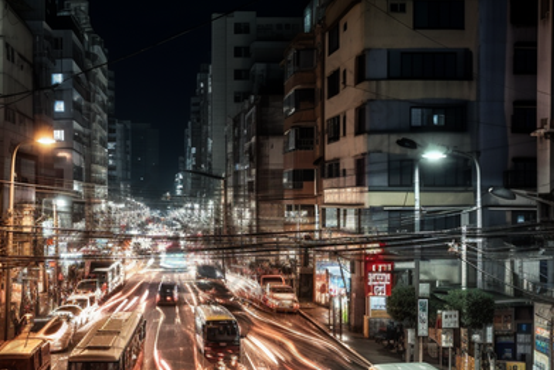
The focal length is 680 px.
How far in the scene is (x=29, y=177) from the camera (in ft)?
169

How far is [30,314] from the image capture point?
43.8 meters

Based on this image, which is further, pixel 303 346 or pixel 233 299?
pixel 233 299

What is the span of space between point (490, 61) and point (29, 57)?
34.4 m

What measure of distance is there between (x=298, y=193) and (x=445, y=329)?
34.0m

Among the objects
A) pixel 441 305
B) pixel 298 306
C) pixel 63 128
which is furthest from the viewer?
pixel 63 128

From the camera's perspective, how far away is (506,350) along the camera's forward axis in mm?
31902

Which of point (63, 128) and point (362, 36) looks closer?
point (362, 36)

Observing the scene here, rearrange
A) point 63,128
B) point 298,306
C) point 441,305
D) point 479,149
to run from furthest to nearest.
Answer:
point 63,128 → point 298,306 → point 479,149 → point 441,305

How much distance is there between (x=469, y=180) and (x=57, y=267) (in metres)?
33.4

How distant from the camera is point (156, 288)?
229 feet

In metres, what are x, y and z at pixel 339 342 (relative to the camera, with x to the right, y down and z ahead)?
(3.62, 9.22, 40.21)

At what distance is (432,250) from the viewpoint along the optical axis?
1741 inches

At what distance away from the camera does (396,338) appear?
39323 mm

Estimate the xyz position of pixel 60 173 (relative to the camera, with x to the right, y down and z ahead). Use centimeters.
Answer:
(-2282, -124, 7035)

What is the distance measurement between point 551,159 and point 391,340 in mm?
15749

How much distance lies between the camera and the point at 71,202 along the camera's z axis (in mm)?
75996

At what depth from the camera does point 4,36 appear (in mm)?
45611

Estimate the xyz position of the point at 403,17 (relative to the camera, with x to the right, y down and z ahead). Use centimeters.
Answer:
(769, -1030, 4454)

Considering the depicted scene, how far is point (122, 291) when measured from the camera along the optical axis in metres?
65.9

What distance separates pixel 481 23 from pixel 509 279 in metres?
16.1

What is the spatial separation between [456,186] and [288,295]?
15073mm

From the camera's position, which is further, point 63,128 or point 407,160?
point 63,128
